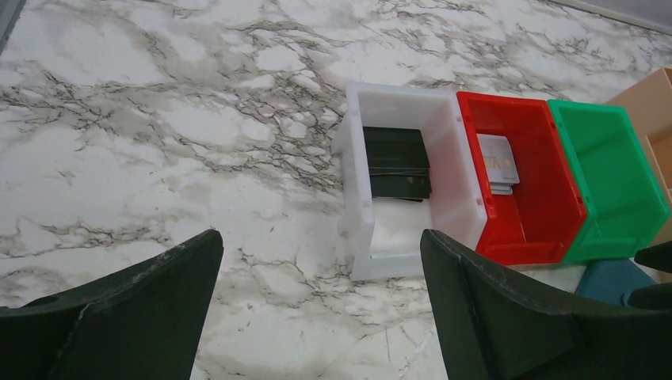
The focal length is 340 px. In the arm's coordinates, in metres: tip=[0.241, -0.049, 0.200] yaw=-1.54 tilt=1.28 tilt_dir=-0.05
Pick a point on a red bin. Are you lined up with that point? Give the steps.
Red bin: pixel (535, 217)
Going straight down, the gripper lands at: (278, 291)
Error right in the image ≈ 0.290 m
Error up in the image ≈ 0.087 m
Image right, in the arm's axes = (cos(yaw), sin(yaw)) = (cos(-1.54), sin(-1.54)) = (0.031, -1.000)
Image up, in the arm's axes = (-sin(yaw), cos(yaw)) = (1.000, 0.031)
Move = error right · image right + error up · image up = 0.290 · (0.031, -1.000) + 0.087 · (1.000, 0.031) = (0.096, -0.287) m
Target = tip + move = (0.241, -0.049) + (0.096, -0.287) = (0.337, -0.336) m
Length of the move = √(0.096² + (-0.287)²) = 0.303 m
Lined up (within 0.02 m)? 0.303 ≥ 0.02, so no
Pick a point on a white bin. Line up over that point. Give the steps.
White bin: pixel (393, 217)
Going straight down, the gripper lands at: (278, 291)
Error right in the image ≈ 0.119 m
Error up in the image ≈ 0.080 m
Image right, in the arm's axes = (cos(yaw), sin(yaw)) = (cos(-1.54), sin(-1.54)) = (0.031, -1.000)
Image up, in the arm's axes = (-sin(yaw), cos(yaw)) = (1.000, 0.031)
Move = error right · image right + error up · image up = 0.119 · (0.031, -1.000) + 0.080 · (1.000, 0.031) = (0.084, -0.117) m
Target = tip + move = (0.241, -0.049) + (0.084, -0.117) = (0.325, -0.166) m
Length of the move = √(0.084² + (-0.117)²) = 0.144 m
Lined up before moving (within 0.02 m)? 0.144 ≥ 0.02, so no
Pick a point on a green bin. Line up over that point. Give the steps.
Green bin: pixel (621, 193)
Going straight down, the gripper lands at: (278, 291)
Error right in the image ≈ 0.406 m
Error up in the image ≈ 0.119 m
Image right, in the arm's axes = (cos(yaw), sin(yaw)) = (cos(-1.54), sin(-1.54)) = (0.031, -1.000)
Image up, in the arm's axes = (-sin(yaw), cos(yaw)) = (1.000, 0.031)
Move = error right · image right + error up · image up = 0.406 · (0.031, -1.000) + 0.119 · (1.000, 0.031) = (0.132, -0.402) m
Target = tip + move = (0.241, -0.049) + (0.132, -0.402) = (0.373, -0.451) m
Length of the move = √(0.132² + (-0.402)²) = 0.423 m
Lined up before moving (within 0.02 m)? 0.423 ≥ 0.02, so no
